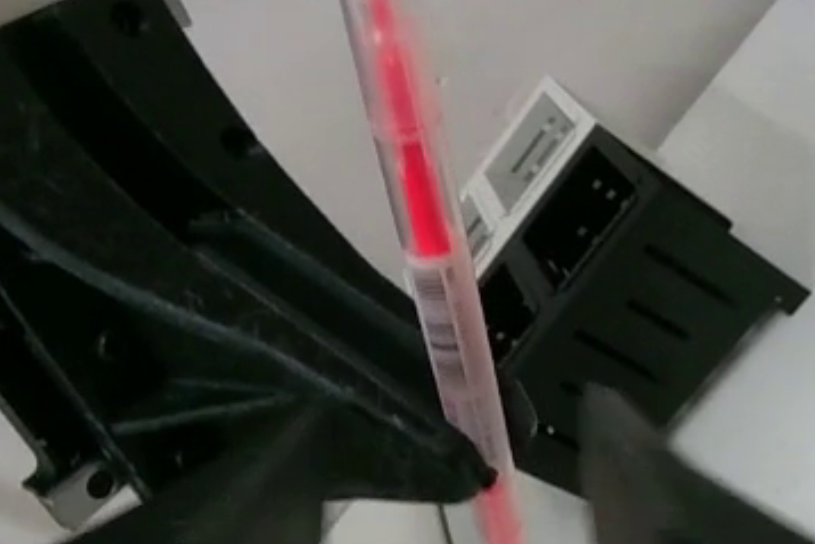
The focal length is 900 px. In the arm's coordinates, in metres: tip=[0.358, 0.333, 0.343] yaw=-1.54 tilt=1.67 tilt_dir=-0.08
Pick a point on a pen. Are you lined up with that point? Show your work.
Pen: pixel (417, 196)
Going straight down, the gripper lands at: (458, 409)
Error right in the image ≈ 0.027 m, ignoring height (the point only appears left of the landing spot because of the viewpoint)
Error up in the image ≈ 0.004 m
Image right, in the arm's axes = (cos(yaw), sin(yaw)) = (cos(-1.54), sin(-1.54)) = (0.031, -1.000)
Image up, in the arm's axes = (-sin(yaw), cos(yaw)) = (1.000, 0.031)
Move = error right * image right + error up * image up = 0.027 * (0.031, -1.000) + 0.004 * (1.000, 0.031) = (0.005, -0.027) m
Goal = tip + move = (0.358, 0.333) + (0.005, -0.027) = (0.363, 0.306) m
Length of the move = sqrt(0.005^2 + (-0.027)^2) = 0.027 m
Lined up (within 0.02 m)? 0.027 >= 0.02, so no
